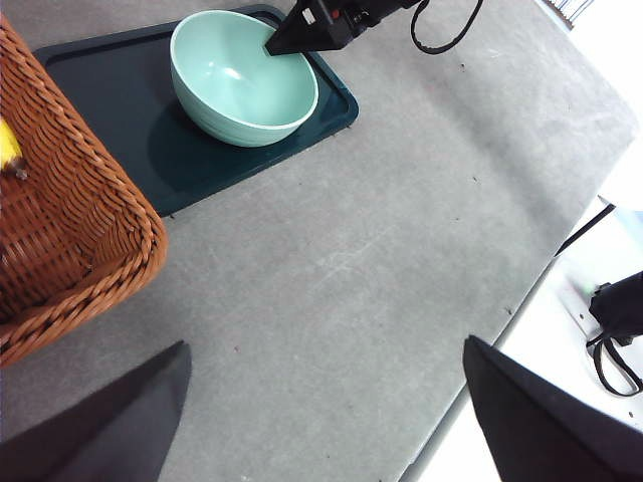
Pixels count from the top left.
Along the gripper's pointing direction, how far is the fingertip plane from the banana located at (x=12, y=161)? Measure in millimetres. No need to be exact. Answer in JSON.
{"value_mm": 162}
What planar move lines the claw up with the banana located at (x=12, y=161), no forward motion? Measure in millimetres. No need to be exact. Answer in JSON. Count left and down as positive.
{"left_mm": 186, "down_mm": -22}
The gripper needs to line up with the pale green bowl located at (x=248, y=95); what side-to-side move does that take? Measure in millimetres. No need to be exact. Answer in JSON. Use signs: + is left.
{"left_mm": 76}
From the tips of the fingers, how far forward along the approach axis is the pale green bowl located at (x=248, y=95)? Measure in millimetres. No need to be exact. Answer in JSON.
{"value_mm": 341}
